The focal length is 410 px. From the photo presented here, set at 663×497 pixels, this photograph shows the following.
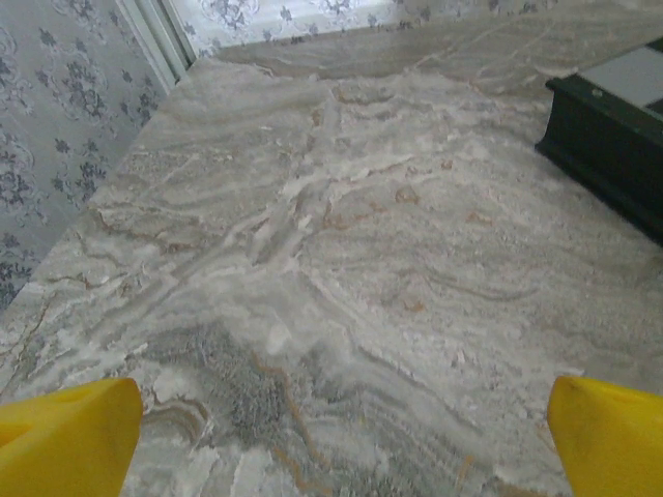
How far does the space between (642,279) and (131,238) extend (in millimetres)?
281

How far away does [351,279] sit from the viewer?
206 mm

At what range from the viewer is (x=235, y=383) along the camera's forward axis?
0.597 ft

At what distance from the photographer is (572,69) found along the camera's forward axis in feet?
0.924

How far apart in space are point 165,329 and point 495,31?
0.343 m

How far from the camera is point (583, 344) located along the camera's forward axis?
0.162 metres

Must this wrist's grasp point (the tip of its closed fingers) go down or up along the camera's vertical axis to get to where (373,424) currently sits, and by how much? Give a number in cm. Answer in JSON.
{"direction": "down", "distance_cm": 3.4}

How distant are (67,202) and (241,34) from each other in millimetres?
253

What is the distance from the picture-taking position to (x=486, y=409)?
0.154 metres

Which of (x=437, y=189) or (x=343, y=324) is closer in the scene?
(x=343, y=324)

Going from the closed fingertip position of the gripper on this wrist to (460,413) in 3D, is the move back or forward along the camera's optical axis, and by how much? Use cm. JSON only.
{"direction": "forward", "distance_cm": 6.2}

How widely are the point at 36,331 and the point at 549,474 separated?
26.0 cm

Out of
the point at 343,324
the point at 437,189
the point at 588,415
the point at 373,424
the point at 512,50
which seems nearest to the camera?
the point at 588,415

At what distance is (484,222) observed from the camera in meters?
0.212

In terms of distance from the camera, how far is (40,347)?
0.219 m

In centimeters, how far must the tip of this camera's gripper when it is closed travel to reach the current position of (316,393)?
8.3

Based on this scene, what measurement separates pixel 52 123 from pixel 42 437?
0.357m

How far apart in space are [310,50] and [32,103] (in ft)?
0.783

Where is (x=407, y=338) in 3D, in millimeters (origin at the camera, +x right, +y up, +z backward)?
(31, -39, -179)

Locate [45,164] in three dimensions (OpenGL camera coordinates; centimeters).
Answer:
(-24.0, 7.0, -33.0)

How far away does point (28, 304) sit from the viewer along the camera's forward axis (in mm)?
242

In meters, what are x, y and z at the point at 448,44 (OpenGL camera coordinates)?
(0.094, 0.174, -0.342)

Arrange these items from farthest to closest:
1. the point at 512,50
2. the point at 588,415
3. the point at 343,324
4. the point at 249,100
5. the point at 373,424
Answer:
the point at 249,100 → the point at 512,50 → the point at 343,324 → the point at 373,424 → the point at 588,415

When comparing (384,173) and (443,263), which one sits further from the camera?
(384,173)

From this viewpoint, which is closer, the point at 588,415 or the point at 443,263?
the point at 588,415

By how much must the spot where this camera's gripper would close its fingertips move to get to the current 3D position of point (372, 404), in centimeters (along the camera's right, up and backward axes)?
(1.3, -2.8, -7.1)

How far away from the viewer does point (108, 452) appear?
0.083 meters
